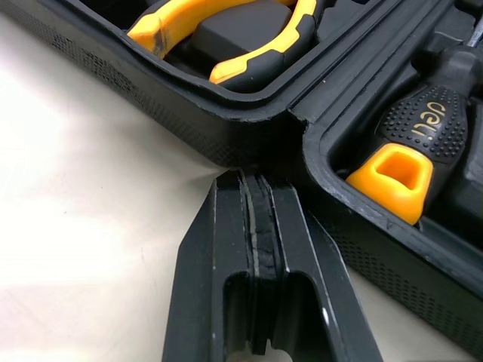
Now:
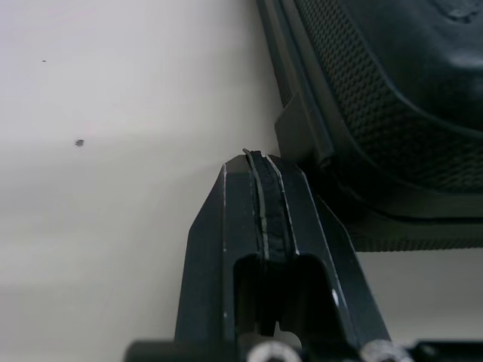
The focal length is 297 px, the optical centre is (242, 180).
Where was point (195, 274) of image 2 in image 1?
on the gripper
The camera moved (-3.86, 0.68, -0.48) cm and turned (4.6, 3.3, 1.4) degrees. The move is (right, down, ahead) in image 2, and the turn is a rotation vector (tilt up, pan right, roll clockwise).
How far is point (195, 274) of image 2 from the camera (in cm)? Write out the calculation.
Match in image 1: it moves with the camera, so can't triangulate
Estimated depth ≈ 5.4 cm
